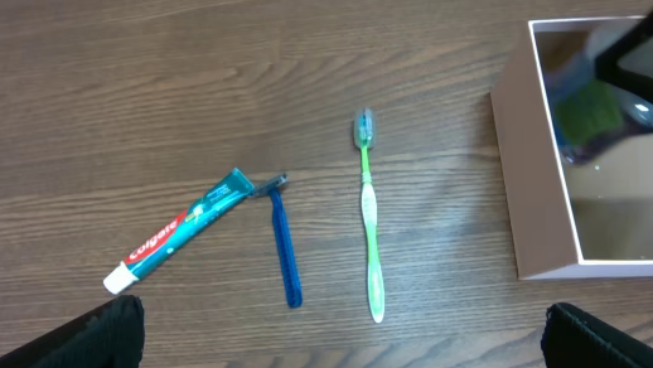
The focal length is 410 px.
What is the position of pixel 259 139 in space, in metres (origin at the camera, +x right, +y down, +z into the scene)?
(-0.065, -0.044, 0.402)

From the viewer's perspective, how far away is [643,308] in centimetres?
32.4

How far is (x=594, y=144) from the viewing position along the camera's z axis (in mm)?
304

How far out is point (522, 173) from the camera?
32.3 cm

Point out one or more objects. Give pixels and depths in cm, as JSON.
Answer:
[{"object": "toothpaste tube", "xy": [180, 233], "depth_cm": 36.2}, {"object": "blue razor", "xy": [284, 252], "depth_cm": 36.1}]

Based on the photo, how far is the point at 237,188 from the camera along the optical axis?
1.257 ft

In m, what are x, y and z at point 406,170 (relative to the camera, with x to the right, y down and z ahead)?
(0.075, -0.012, 0.379)

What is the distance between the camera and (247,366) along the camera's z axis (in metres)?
0.337

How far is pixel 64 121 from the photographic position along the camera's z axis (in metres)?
0.428

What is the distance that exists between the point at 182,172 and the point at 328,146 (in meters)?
0.142

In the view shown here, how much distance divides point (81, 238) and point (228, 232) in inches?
5.40

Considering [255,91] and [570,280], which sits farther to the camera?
[255,91]

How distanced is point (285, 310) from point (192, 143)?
186mm

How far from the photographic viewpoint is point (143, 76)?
43.8cm

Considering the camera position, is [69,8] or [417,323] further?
[69,8]

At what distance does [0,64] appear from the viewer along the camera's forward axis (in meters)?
0.459

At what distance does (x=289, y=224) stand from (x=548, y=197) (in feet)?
0.695

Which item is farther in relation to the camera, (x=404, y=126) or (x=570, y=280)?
(x=404, y=126)
